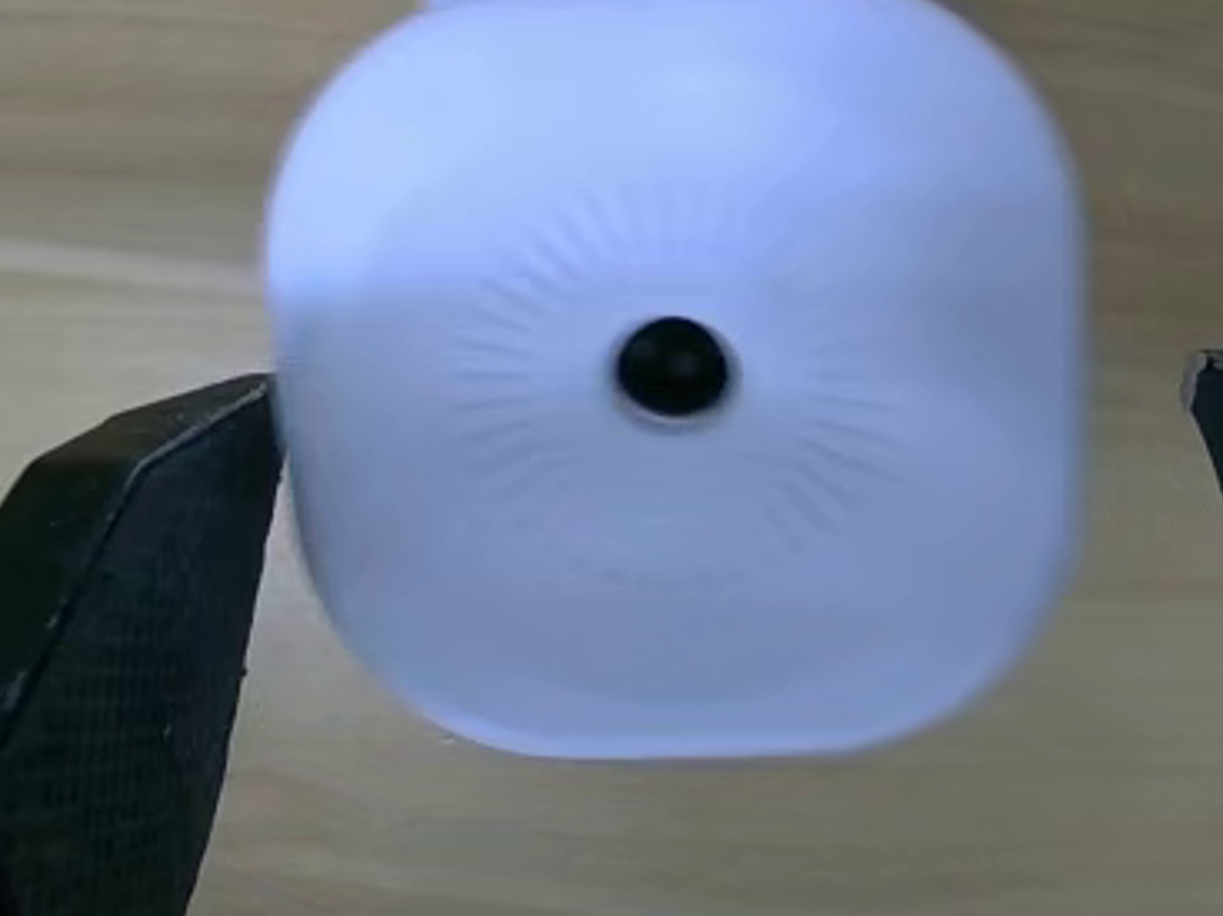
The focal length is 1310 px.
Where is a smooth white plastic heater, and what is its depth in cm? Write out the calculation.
Position in the image: (678, 241)
Opposite edges: (294, 136), (1058, 136)
Apparent span = 1058 - 294 = 764 px
Physical span: about 5.3 cm
Depth = focal length * physical span / apparent span = 1310 * 5.3 / 764 = 9.1 cm
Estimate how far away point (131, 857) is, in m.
0.069
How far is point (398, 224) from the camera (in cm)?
8.8
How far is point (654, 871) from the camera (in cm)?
13.6
